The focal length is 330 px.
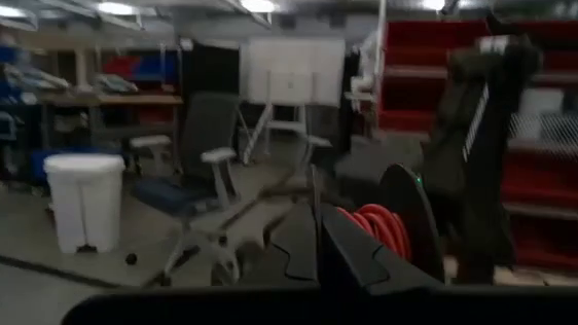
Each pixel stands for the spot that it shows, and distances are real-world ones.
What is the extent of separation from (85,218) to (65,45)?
4257 millimetres

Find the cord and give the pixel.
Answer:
[374,225]

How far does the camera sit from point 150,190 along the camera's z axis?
198.1 centimetres

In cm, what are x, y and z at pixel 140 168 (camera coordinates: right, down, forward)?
(-168.9, 6.4, 376.7)

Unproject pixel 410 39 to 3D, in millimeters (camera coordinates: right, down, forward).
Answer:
(662, -669, 1796)

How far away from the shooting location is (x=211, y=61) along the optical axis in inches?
183.08

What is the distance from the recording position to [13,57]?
448.6 cm

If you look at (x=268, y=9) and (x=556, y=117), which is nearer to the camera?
(x=556, y=117)

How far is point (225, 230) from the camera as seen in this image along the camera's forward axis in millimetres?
2653

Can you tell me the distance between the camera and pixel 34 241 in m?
2.308

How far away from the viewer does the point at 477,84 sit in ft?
1.181

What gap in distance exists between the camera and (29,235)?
94.04 inches

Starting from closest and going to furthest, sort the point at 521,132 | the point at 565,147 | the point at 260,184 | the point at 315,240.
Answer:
the point at 315,240, the point at 565,147, the point at 521,132, the point at 260,184

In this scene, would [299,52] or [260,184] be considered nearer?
[260,184]

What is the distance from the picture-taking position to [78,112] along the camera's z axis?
131.41 inches

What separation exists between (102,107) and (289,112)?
8.893 feet

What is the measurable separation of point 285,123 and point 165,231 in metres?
3.053

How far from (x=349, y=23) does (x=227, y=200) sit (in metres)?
4.031
